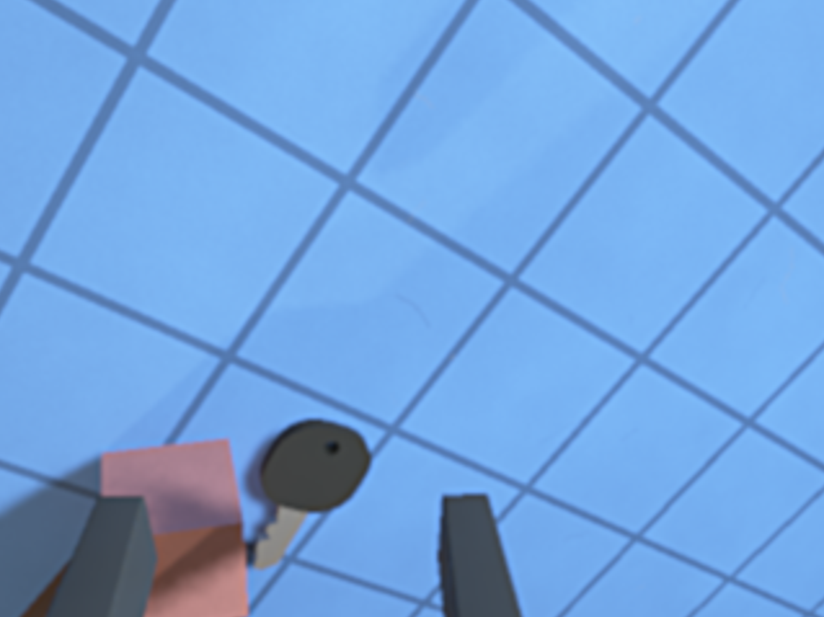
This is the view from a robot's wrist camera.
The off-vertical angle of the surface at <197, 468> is 0 deg.
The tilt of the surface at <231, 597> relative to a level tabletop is 0 deg.
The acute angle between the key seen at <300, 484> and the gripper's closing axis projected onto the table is 61 deg.
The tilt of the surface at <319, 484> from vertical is 90 deg.
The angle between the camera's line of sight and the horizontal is 56 deg.
